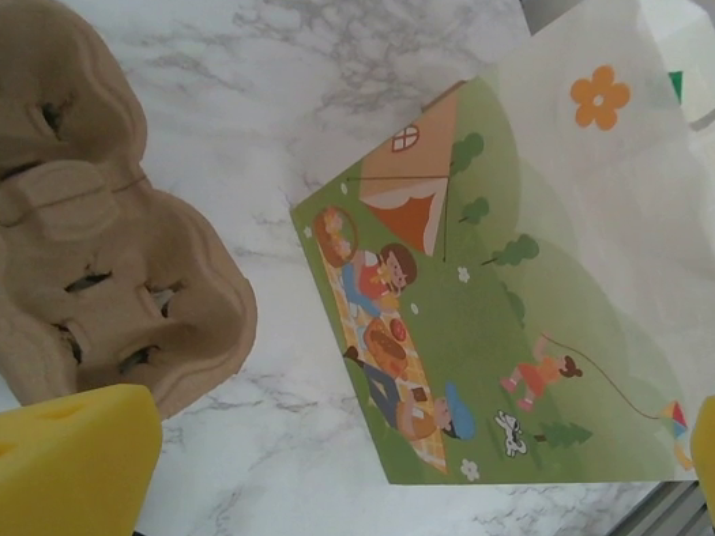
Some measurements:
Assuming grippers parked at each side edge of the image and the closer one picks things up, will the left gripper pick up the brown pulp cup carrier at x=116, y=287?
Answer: Yes.
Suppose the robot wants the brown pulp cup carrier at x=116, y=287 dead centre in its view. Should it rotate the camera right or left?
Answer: Left.
